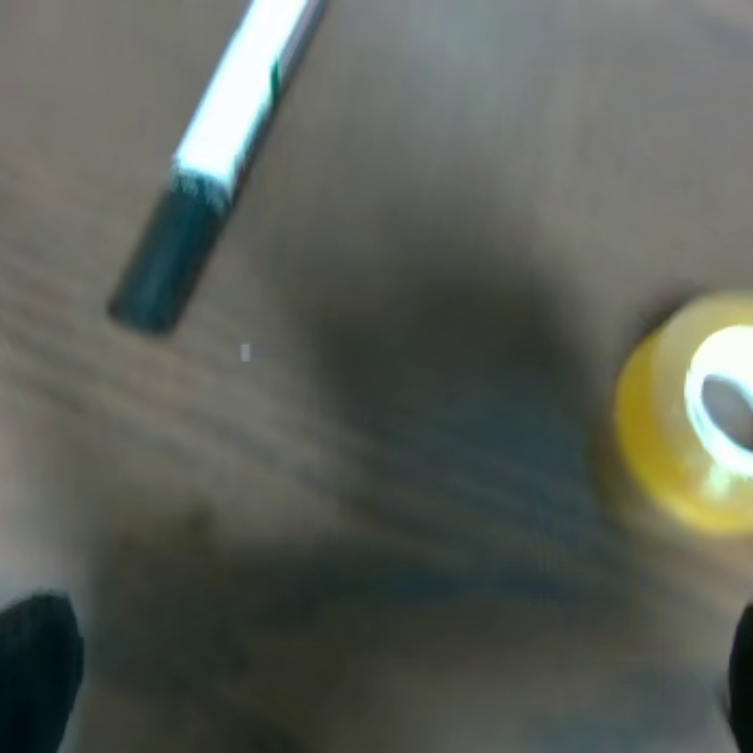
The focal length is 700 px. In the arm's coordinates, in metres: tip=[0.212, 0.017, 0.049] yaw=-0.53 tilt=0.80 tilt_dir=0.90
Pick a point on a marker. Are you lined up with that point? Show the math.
Marker: pixel (272, 35)
Spot straight below the gripper: (349, 633)
Error right in the picture ≈ -0.027 m
Error up in the picture ≈ 0.151 m
Picture right, in the arm's axes = (cos(yaw), sin(yaw)) = (cos(-0.53), sin(-0.53)) = (0.863, -0.506)
Picture up, in the arm's axes = (-sin(yaw), cos(yaw)) = (0.506, 0.863)
Move = error right × picture right + error up × picture up = -0.027 × (0.863, -0.506) + 0.151 × (0.506, 0.863) = (0.053, 0.144) m
Goal = tip + move = (0.212, 0.017) + (0.053, 0.144) = (0.265, 0.161) m
Distance to move = √(0.053² + 0.144²) = 0.153 m
Lined up (within 0.02 m)? 0.153 ≥ 0.02, so no
